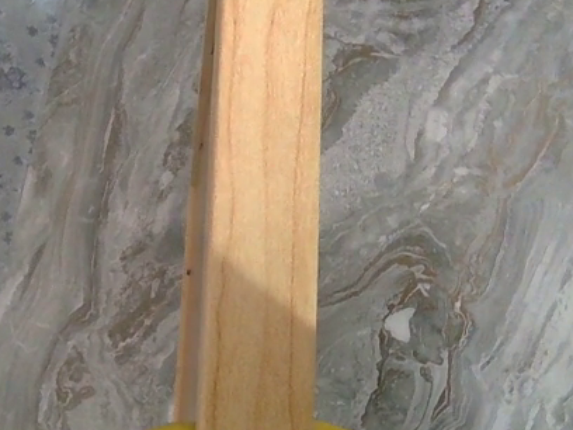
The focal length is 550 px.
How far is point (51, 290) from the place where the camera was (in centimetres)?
50.3

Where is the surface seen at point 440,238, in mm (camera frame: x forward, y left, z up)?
(357, -96, -15)

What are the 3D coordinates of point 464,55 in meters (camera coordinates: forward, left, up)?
(0.382, -0.117, 0.105)

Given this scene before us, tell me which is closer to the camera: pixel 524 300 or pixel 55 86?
pixel 524 300

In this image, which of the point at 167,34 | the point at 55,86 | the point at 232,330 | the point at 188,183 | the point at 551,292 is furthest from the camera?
the point at 55,86

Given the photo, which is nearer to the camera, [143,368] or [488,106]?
[488,106]

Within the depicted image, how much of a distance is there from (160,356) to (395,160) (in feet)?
0.762

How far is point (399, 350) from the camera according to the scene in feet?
1.145

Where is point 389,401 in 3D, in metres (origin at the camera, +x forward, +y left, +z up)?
(0.343, -0.064, -0.116)

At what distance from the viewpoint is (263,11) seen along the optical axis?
80mm

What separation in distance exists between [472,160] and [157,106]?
0.279m

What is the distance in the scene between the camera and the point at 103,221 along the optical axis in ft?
1.620

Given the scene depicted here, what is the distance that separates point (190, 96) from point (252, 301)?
1.429ft

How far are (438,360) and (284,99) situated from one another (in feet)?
0.967

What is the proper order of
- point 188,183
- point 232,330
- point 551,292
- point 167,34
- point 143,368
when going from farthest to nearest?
point 167,34, point 188,183, point 143,368, point 551,292, point 232,330

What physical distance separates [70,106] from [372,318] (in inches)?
15.08

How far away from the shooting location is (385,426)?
340mm

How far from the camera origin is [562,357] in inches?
12.21

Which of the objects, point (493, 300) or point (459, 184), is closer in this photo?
point (493, 300)

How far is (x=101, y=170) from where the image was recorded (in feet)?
1.678

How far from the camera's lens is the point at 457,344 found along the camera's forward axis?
33.6cm

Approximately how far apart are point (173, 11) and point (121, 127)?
11.8cm

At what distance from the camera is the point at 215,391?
2.67 inches
